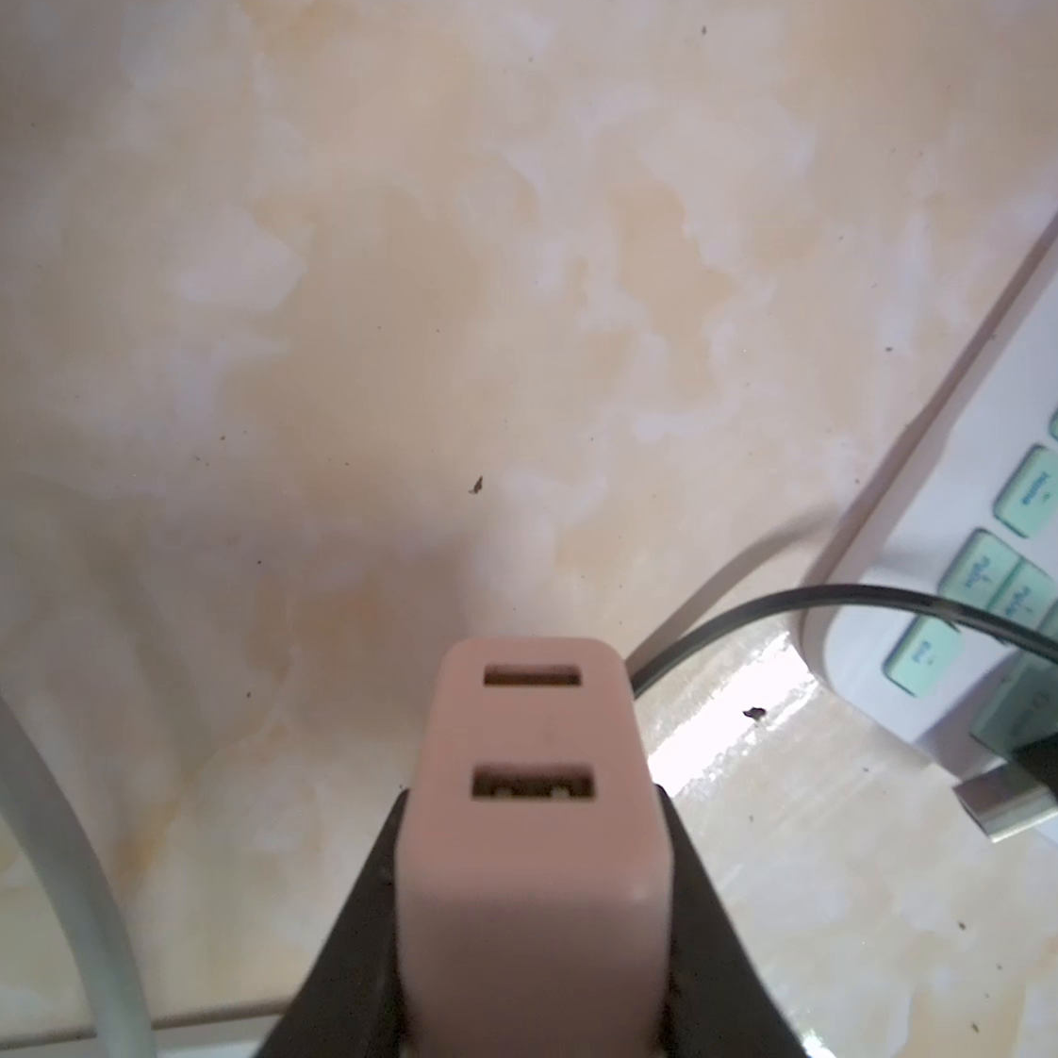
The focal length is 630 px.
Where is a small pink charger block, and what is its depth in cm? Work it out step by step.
Position in the image: (535, 839)
Edge pixels: (396, 848), (670, 848)
Apparent size = 670 − 396 = 274 px
Physical size ≈ 2.5 cm
Depth = focal length × physical size ÷ apparent size = 630 × 2.5 ÷ 274 = 5.7 cm
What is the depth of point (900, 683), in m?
0.12
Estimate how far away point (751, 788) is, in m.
0.12
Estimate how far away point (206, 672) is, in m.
0.12
